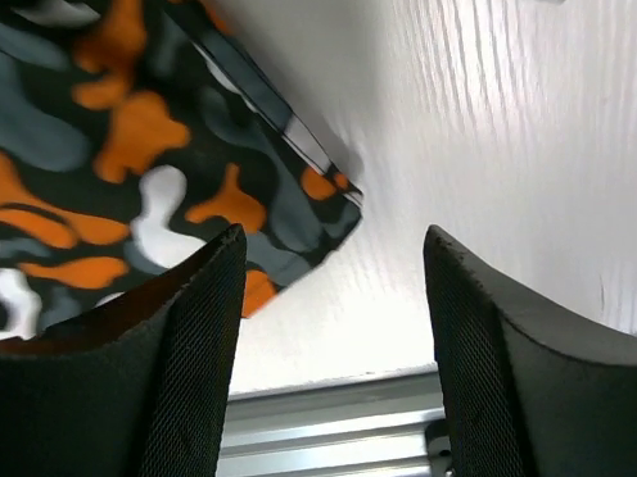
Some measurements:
camera depth of the metal rail at (316, 448) (cm): 29.1
depth at pixel (335, 357) (cm): 26.1
depth of pixel (143, 135) (cm): 18.7
est. distance the metal rail at (316, 448) to pixel (143, 135) (cm): 20.7
pixel (278, 466) camera distance (cm): 30.0
pixel (528, 325) distance from viewpoint (cm): 7.6
